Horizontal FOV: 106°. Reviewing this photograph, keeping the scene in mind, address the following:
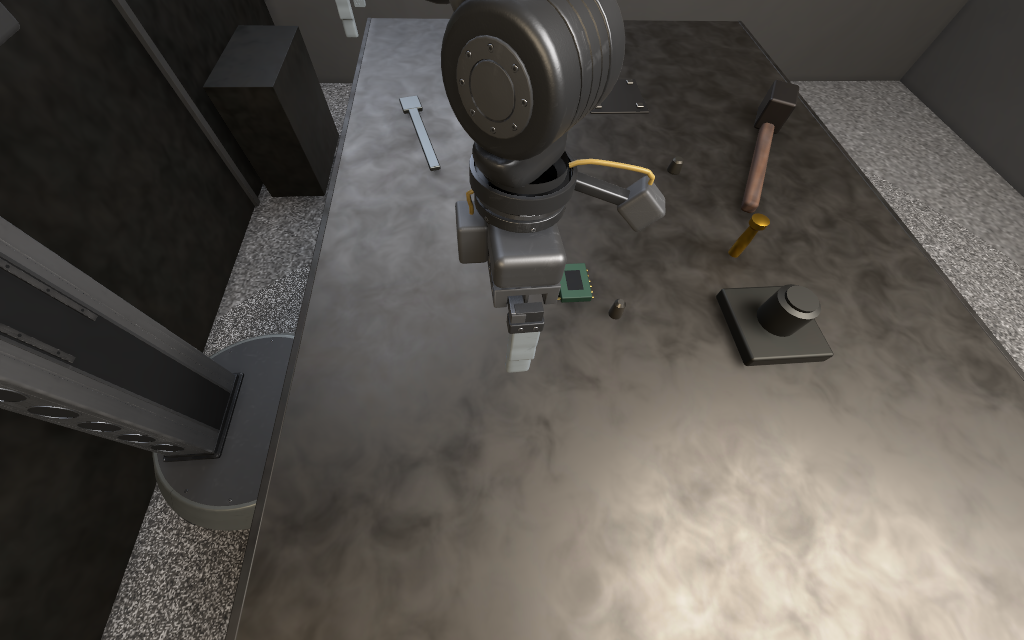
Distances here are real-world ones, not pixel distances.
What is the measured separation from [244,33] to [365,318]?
1.74m

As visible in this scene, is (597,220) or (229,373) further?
(229,373)

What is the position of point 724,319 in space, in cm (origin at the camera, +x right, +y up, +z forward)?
(34.3, 0.1, 62.8)

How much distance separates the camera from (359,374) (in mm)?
556

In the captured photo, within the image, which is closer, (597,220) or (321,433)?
(321,433)

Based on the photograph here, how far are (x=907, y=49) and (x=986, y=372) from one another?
304.3 cm

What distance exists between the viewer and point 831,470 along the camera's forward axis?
0.51 m

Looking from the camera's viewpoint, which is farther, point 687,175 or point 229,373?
point 229,373

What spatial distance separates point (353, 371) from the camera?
558 millimetres

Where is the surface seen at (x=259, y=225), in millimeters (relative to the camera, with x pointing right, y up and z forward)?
(-1114, 417, 1715)

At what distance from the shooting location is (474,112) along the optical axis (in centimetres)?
19.6

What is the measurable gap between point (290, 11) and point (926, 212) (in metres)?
3.35

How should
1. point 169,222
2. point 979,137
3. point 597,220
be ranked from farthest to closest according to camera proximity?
point 979,137
point 169,222
point 597,220

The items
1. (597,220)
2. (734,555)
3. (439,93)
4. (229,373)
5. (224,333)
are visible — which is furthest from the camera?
(224,333)

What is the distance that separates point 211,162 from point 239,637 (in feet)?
5.51

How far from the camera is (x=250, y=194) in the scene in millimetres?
1686

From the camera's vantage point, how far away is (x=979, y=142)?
2179mm

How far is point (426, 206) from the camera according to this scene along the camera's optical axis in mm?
730

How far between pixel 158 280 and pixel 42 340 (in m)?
0.73

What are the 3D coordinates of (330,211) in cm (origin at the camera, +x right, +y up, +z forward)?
(-33.4, 19.9, 71.4)

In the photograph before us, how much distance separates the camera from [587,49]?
175 mm

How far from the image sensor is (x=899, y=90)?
2509 millimetres

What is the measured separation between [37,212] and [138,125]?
17.46 inches
